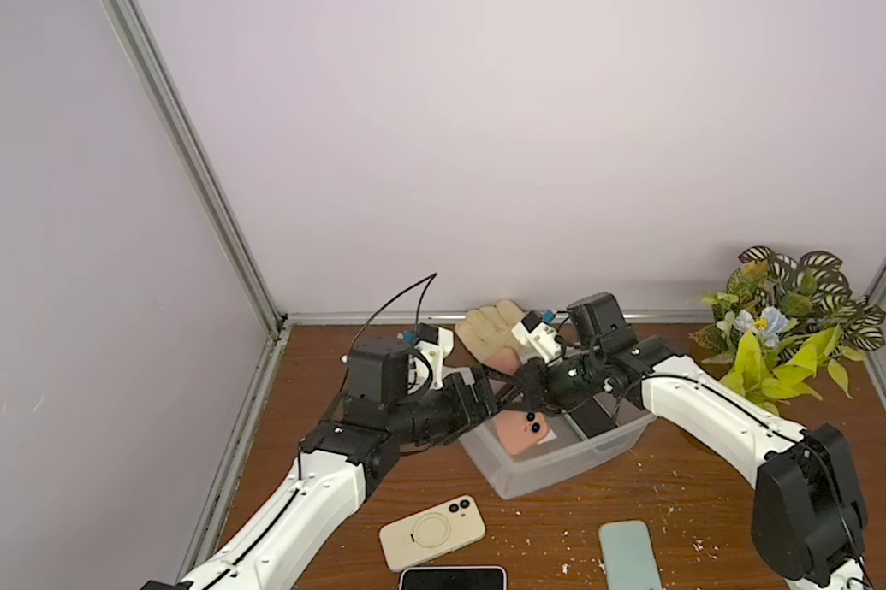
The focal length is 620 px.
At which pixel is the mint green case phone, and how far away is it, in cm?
(634, 571), 90.4 cm
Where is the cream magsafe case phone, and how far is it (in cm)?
(419, 539), 93.5 cm
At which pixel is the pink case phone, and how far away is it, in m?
(520, 430), 0.855 m
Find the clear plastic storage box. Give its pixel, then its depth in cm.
(567, 448), 88.5 cm
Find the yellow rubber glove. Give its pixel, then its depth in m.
(486, 334), 1.199 m
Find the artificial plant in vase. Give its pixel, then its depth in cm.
(780, 326), 84.3 cm
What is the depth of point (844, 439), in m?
0.577
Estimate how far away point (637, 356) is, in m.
0.728
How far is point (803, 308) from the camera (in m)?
0.919
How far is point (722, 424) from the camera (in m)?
0.626
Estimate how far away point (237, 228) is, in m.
1.098
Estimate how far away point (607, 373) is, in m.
0.736
